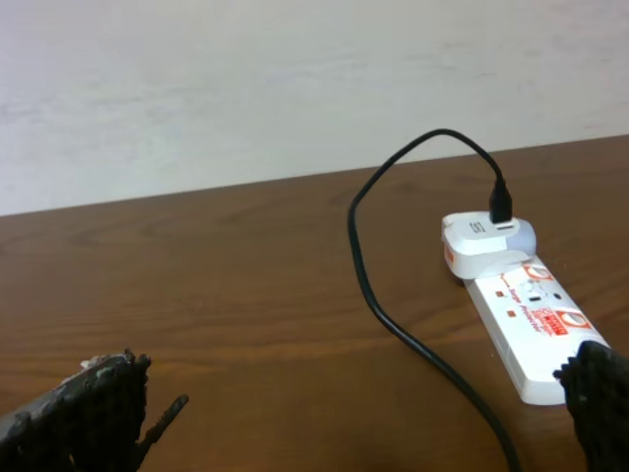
From this vantage point, how far off is pixel (549, 193)? Answer in cm. Return JSON.
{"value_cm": 47.5}

Which of pixel (337, 332) and pixel (520, 59) is at the front, depth-wise? Return JSON.
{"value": "pixel (337, 332)"}

How far are pixel (549, 193) and pixel (172, 328) from each other? Answer in cm. Return JSON.
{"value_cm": 43.0}

Find the depth of pixel (133, 74). Answer in cm. Return JSON.
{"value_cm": 56.1}

